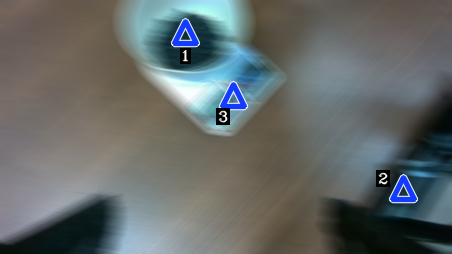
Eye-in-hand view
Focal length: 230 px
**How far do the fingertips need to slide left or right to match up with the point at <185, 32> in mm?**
left by 68

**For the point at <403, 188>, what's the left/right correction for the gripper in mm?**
right by 298

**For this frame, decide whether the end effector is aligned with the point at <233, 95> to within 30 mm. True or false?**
False

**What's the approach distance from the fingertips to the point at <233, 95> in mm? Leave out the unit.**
300

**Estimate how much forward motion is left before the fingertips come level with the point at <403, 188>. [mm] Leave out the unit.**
229

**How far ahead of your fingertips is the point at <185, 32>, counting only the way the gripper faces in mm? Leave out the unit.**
331

